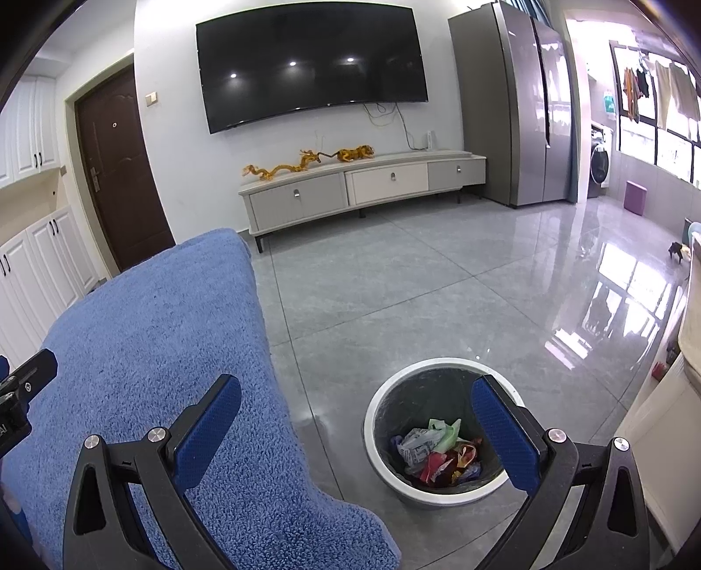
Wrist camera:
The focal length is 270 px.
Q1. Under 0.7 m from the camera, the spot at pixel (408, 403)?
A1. yes

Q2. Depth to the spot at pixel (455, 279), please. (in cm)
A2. about 109.4 cm

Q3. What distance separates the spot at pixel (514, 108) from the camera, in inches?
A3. about 51.0 in

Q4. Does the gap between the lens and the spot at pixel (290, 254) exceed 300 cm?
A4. no

